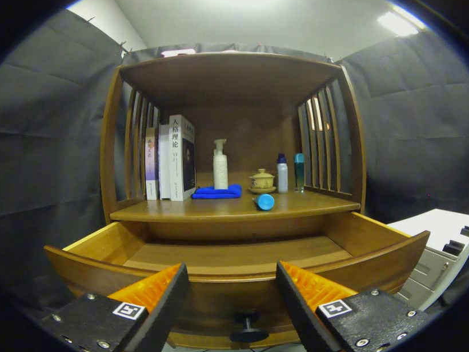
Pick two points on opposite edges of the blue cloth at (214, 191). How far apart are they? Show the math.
True span ~ 12.8 cm
Edge pixels: (194, 192), (241, 190)
Span in the image = sqrt((241 - 194)**2 + (192 - 190)**2) = 47 px
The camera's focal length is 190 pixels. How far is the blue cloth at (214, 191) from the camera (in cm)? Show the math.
Distance from the camera = focal length * true span / span in the image = 190 * 12.8 / 47 = 51.7 cm
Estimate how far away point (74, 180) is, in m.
0.671
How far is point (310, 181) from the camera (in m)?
0.594
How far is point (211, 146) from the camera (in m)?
0.646
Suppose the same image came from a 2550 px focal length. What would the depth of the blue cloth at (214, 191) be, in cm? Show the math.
Distance from the camera = focal length * true span / span in the image = 2550 * 12.8 / 47 = 694.5 cm
